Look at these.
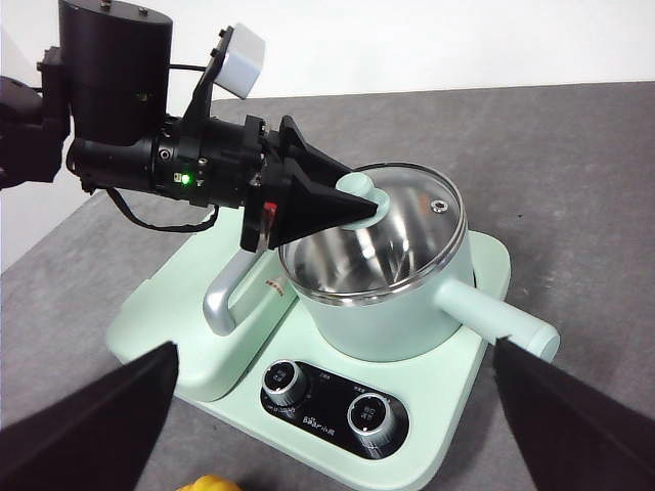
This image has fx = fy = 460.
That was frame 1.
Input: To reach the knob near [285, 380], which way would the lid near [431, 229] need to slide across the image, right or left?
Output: left
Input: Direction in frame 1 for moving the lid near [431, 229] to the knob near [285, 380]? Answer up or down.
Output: down
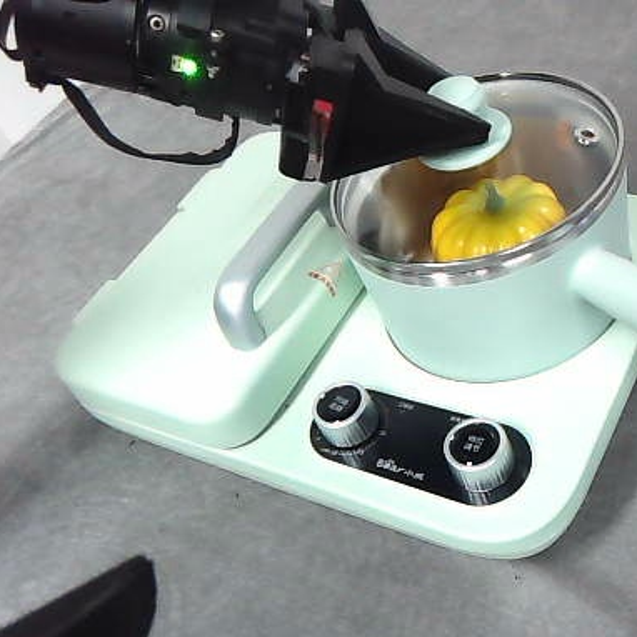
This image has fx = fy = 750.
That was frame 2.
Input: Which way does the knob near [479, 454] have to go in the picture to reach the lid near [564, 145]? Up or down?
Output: up
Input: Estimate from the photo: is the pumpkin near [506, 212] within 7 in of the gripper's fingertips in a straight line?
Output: No
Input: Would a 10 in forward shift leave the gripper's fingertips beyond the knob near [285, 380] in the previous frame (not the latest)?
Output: Yes
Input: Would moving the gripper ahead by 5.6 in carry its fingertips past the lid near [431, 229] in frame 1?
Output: No
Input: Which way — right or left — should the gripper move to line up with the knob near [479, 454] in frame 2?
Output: right
